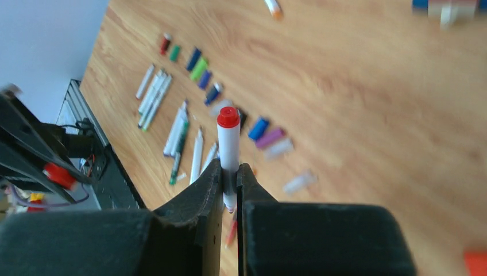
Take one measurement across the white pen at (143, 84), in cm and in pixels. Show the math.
Actual size ≈ 8.1 cm
Endpoints: (137, 98), (153, 64)
Size in pixels = √((153 − 137)² + (98 − 64)²) = 38 px
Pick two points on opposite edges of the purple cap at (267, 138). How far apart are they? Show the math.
Actual size ≈ 4.2 cm
Endpoints: (256, 146), (283, 130)
Size in pixels = √((283 − 256)² + (146 − 130)²) = 31 px
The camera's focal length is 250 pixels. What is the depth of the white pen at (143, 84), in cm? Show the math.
Depth = focal length × actual size / size in pixels = 250 × 8.1 / 38 = 53.3 cm
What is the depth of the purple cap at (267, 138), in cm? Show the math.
Depth = focal length × actual size / size in pixels = 250 × 4.2 / 31 = 33.9 cm
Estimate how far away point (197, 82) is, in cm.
42.4
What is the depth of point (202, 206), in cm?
8.2
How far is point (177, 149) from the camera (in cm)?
43.0
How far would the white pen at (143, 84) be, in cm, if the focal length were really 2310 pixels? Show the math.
Depth = focal length × actual size / size in pixels = 2310 × 8.1 / 38 = 492.4 cm
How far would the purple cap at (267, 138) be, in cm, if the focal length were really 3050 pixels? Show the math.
Depth = focal length × actual size / size in pixels = 3050 × 4.2 / 31 = 413.2 cm
